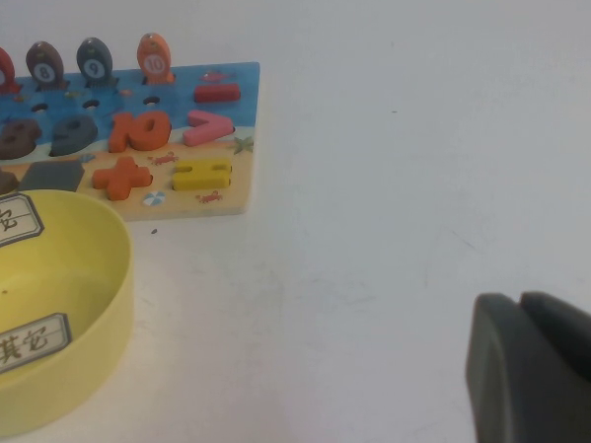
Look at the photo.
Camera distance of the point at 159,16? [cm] 58.9 centimeters.
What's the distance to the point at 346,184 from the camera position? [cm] 36.1 centimeters.
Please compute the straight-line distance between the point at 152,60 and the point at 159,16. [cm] 14.1 centimeters.
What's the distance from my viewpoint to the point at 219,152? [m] 0.396 meters.
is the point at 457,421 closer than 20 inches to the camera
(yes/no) Yes.
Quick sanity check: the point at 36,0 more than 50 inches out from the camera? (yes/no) No.
